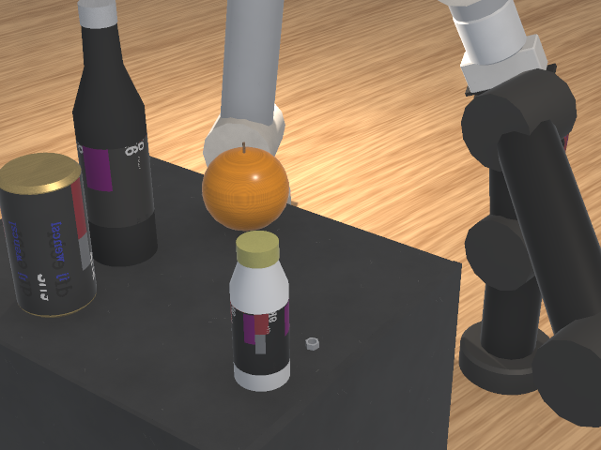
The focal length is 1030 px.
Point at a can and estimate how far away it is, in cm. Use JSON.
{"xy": [47, 233], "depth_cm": 79.9}
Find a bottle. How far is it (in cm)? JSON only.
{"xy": [113, 144], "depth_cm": 84.8}
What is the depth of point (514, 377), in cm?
110.8
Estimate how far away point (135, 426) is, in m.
0.743
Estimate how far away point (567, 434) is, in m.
1.071
